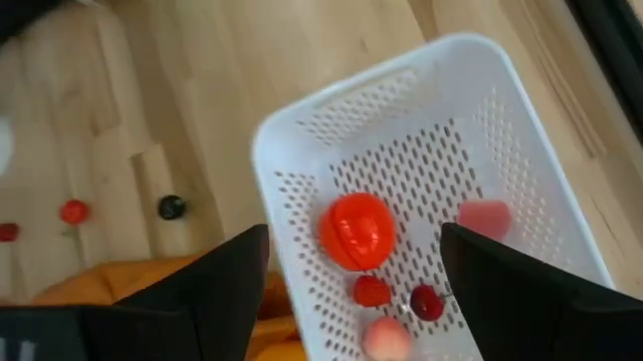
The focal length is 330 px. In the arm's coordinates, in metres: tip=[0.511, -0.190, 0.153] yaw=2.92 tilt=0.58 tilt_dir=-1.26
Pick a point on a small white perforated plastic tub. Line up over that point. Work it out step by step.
Small white perforated plastic tub: at (420, 133)
Going straight down, the gripper lands at: (403, 229)
Error right in the picture ≈ 0.015 m
Error up in the picture ≈ 0.072 m
Picture right, in the arm's axes = (cos(yaw), sin(yaw)) = (cos(2.92), sin(2.92)) = (-0.976, 0.220)
Picture up, in the arm's axes = (-sin(yaw), cos(yaw)) = (-0.220, -0.976)
Move = error right × picture right + error up × picture up = 0.015 × (-0.976, 0.220) + 0.072 × (-0.220, -0.976) = (-0.030, -0.067) m
New position = tip + move = (0.511, -0.190) + (-0.030, -0.067) = (0.481, -0.257) m
Distance to move = √((-0.030)² + (-0.067)²) = 0.073 m
Lined up already (within 0.02 m)? 0.073 ≥ 0.02, so no
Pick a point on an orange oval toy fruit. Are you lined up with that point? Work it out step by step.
Orange oval toy fruit: at (358, 224)
Going straight down, the gripper lands at: (403, 229)
Error right in the picture ≈ -0.024 m
Error up in the picture ≈ 0.004 m
Picture right, in the arm's axes = (cos(yaw), sin(yaw)) = (cos(2.92), sin(2.92)) = (-0.976, 0.220)
Picture up, in the arm's axes = (-sin(yaw), cos(yaw)) = (-0.220, -0.976)
Move = error right × picture right + error up × picture up = -0.024 × (-0.976, 0.220) + 0.004 × (-0.220, -0.976) = (0.023, -0.009) m
New position = tip + move = (0.511, -0.190) + (0.023, -0.009) = (0.534, -0.199) m
Distance to move = √(0.023² + (-0.009)²) = 0.025 m
Lined up (within 0.02 m)? 0.025 ≥ 0.02, so no
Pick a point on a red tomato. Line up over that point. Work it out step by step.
Red tomato: at (74, 211)
Going straight down, the gripper lands at: (403, 229)
Error right in the picture ≈ -0.332 m
Error up in the picture ≈ 0.016 m
Picture right, in the arm's axes = (cos(yaw), sin(yaw)) = (cos(2.92), sin(2.92)) = (-0.976, 0.220)
Picture up, in the arm's axes = (-sin(yaw), cos(yaw)) = (-0.220, -0.976)
Move = error right × picture right + error up × picture up = -0.332 × (-0.976, 0.220) + 0.016 × (-0.220, -0.976) = (0.321, -0.089) m
New position = tip + move = (0.511, -0.190) + (0.321, -0.089) = (0.832, -0.279) m
Distance to move = √(0.321² + (-0.089)²) = 0.333 m
Lined up already (within 0.02 m)? 0.333 ≥ 0.02, so no
